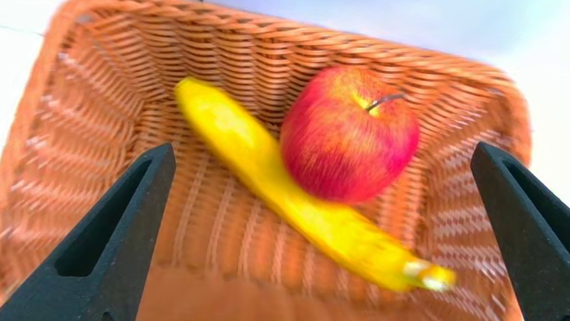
the apple grip opening (centimetres): 7.5
direct distance the apple at <350, 131>–the banana at <337, 229> (centimetres): 6.8
